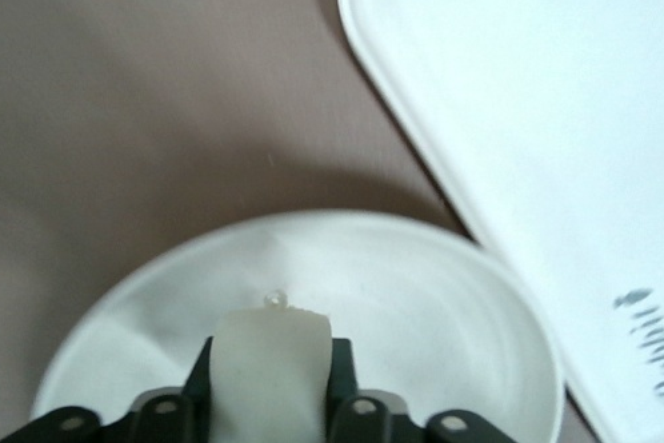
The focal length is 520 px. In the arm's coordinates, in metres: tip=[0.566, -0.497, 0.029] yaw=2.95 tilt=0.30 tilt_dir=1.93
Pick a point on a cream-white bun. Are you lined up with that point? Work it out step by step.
Cream-white bun: at (267, 402)
Going straight down, the gripper lands at: (267, 327)
Error right in the picture ~ -0.005 m
Error up in the picture ~ 0.027 m, after correcting for the viewing angle (in raw pixels, the point is below the landing spot)
Picture right, in the arm's axes = (cos(yaw), sin(yaw)) = (cos(2.95), sin(2.95)) = (-0.982, 0.190)
Picture up, in the arm's axes = (-sin(yaw), cos(yaw)) = (-0.190, -0.982)
Move = error right * picture right + error up * picture up = -0.005 * (-0.982, 0.190) + 0.027 * (-0.190, -0.982) = (0.000, -0.027) m
Goal = tip + move = (0.566, -0.497) + (0.000, -0.027) = (0.566, -0.524) m
Length of the move = sqrt(0.000**2 + (-0.027)**2) = 0.027 m
Lined up (within 0.02 m)? 0.027 >= 0.02, so no
